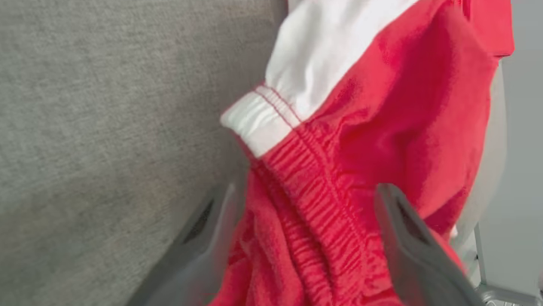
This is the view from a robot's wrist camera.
What's the as-the-crow-flies distance from the garment at (363,96) to the point at (196,13)? Give it in cm.
=> 8.3 centimeters
Find the distance between the garment at (363,96) and the camera. Give it in cm.
=> 11.8 centimeters
For this image, is the point at (405,283) less than 6 centimeters away from the camera?
=> No
